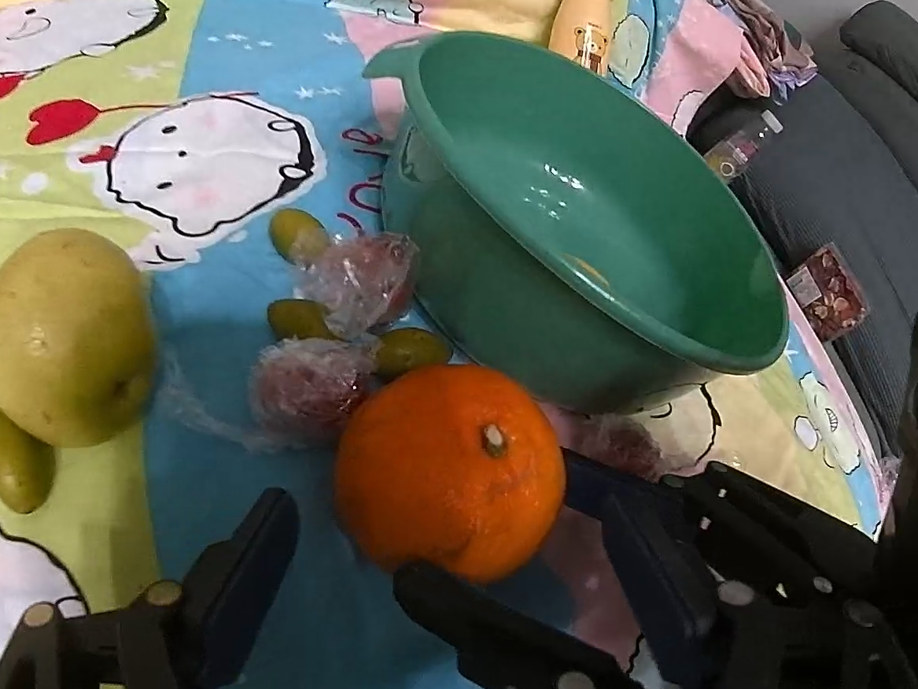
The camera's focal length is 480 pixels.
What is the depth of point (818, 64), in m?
0.671
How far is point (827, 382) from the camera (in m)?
0.461
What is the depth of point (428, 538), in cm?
10.6
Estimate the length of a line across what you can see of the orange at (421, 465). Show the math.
Actual span: about 6.0 cm
Edge pixels: (336, 452), (566, 488)
Apparent span = sqrt((566 - 336)^2 + (488 - 452)^2) = 233 px
